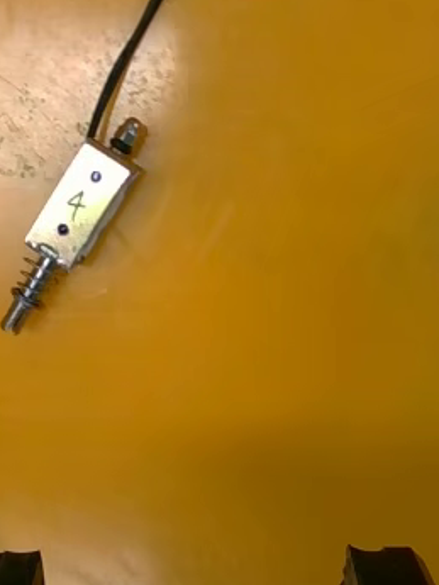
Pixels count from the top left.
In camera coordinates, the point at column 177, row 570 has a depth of 19cm.
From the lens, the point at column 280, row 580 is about 19cm away.
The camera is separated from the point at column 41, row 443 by 18cm.
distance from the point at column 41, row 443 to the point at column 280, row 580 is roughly 8cm
